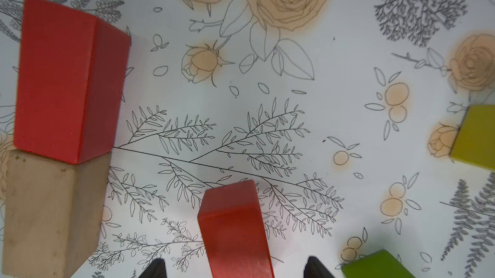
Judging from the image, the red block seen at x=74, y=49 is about 5.7 centimetres long.
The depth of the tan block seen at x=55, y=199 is 9.5 centimetres.
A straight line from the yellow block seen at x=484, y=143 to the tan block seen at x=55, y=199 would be 20.3 centimetres long.
